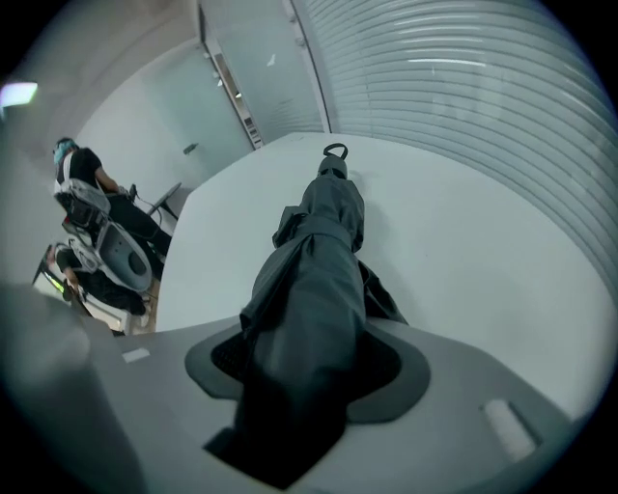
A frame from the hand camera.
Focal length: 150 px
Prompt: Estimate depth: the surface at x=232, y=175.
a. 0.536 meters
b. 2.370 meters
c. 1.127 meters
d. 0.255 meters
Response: a

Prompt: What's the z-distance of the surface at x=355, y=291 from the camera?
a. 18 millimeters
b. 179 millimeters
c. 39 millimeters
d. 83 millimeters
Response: d

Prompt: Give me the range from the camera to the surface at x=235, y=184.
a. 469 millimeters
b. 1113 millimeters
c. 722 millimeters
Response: a

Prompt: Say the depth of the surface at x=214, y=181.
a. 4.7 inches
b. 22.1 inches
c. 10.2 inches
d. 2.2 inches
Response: b

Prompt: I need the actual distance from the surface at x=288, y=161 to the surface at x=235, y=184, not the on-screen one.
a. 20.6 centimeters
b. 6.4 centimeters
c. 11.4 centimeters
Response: a

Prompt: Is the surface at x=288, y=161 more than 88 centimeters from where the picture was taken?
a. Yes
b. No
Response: b

